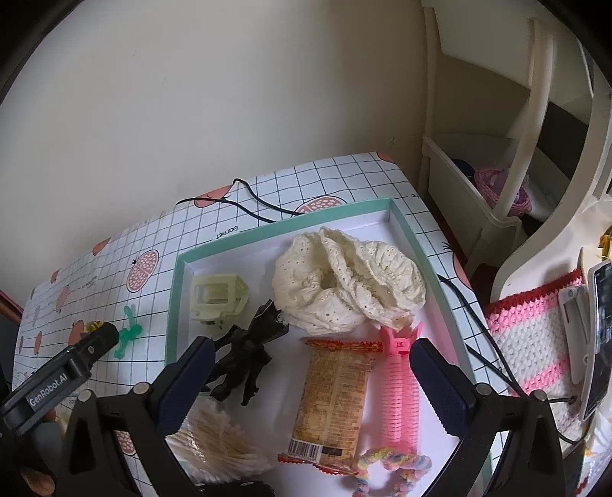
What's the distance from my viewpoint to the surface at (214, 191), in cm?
34.7 centimeters.

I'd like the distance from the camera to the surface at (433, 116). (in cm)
28.9 centimeters.

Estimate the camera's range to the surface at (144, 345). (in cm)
21.4 centimeters.

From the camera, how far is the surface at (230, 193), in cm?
33.2 centimeters.

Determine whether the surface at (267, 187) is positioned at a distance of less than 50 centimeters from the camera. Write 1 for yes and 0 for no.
1

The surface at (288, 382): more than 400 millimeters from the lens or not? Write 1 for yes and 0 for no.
0

